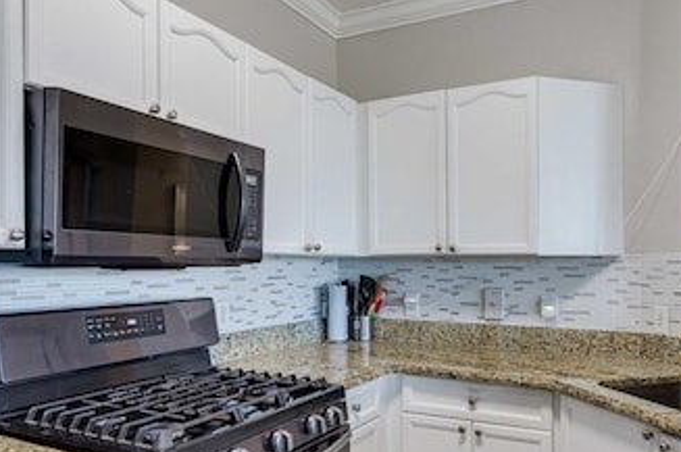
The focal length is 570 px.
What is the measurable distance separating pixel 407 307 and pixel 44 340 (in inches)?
71.0

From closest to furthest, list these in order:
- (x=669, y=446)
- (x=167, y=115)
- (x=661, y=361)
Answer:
(x=669, y=446), (x=167, y=115), (x=661, y=361)

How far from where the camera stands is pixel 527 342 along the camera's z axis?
8.54 feet

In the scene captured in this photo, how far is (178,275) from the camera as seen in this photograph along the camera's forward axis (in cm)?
218

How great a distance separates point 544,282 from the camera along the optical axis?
2.63 m

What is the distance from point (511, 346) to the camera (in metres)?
2.63

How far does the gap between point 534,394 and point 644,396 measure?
39 centimetres

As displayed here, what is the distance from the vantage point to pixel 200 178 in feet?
5.95

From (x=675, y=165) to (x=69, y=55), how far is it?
7.21ft

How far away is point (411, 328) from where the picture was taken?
291cm

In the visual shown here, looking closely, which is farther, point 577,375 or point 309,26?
point 309,26

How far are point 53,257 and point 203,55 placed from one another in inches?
33.7

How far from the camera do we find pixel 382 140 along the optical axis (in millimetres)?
2749

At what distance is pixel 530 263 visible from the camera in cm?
267

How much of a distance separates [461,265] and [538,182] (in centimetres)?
64

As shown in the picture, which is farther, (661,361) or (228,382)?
(661,361)

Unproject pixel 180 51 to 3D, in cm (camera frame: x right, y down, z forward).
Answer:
(-48, -53, 184)

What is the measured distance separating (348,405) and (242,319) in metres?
0.73

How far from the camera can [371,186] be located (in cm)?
275

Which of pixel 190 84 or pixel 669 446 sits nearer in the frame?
pixel 669 446

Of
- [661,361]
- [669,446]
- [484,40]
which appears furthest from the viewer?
[484,40]

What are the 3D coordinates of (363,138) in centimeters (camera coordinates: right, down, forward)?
(12, -41, 280)

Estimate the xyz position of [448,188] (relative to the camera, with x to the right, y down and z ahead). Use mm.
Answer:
(491, -160, 2560)
